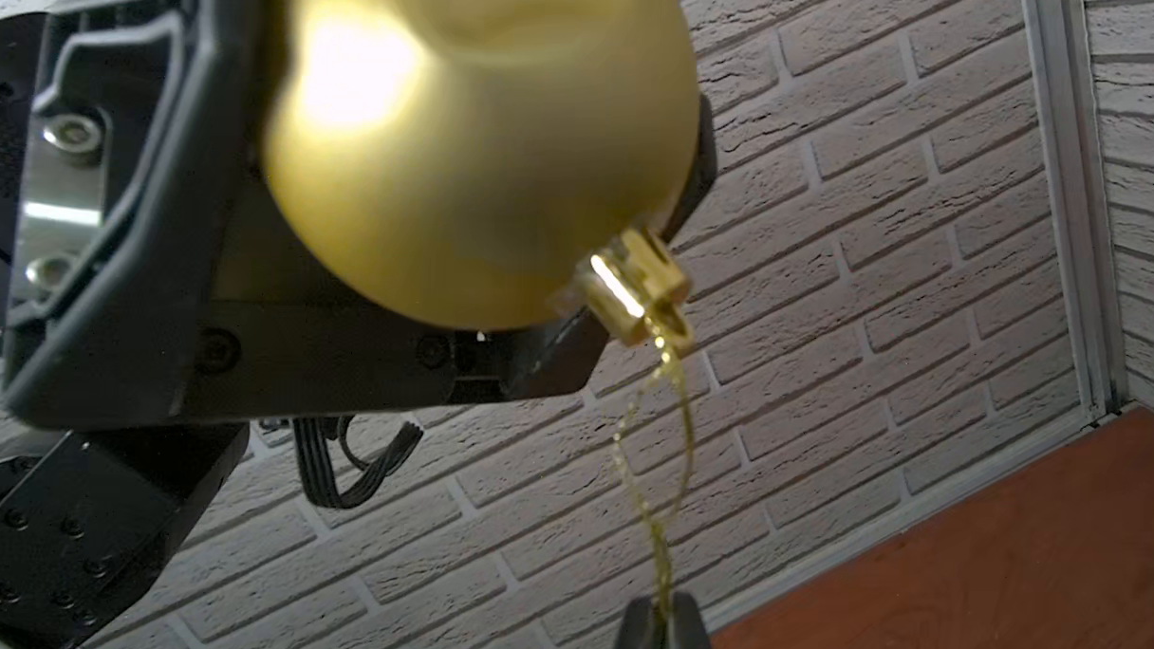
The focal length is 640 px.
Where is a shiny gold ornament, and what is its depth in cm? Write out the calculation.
Pixel: (478, 128)
Edges: (274, 73), (698, 105)
Apparent size = √((698 - 274)² + (105 - 73)²) = 425 px
Physical size ≈ 5.3 cm
Depth = focal length × physical size / apparent size = 640 × 5.3 / 425 = 8.0 cm
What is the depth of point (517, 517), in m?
0.635
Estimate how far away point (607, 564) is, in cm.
67.5
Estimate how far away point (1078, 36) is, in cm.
59.6
